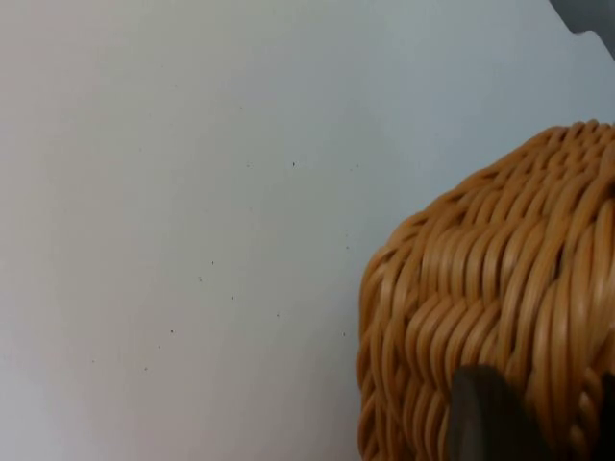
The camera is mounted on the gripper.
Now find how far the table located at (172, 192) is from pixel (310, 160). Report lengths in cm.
9cm
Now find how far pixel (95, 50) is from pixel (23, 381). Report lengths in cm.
13cm
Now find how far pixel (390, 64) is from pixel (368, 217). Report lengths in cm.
10cm
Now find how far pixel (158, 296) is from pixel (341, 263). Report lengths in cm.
12cm
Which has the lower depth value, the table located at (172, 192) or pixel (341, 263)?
The table located at (172, 192)
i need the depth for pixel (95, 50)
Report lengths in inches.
9in
